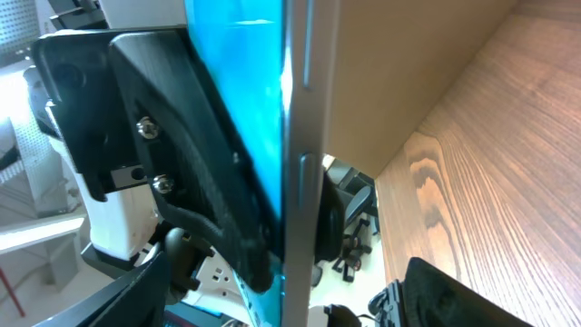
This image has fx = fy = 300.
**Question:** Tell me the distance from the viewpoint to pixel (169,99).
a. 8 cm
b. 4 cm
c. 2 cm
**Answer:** a

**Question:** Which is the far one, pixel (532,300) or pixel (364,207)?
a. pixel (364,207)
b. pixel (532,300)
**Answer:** a

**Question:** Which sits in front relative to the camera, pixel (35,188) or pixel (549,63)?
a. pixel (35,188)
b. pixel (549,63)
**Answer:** b

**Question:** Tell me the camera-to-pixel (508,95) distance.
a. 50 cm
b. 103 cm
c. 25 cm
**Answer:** a

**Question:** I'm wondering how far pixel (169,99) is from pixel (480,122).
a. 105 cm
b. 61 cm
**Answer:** b

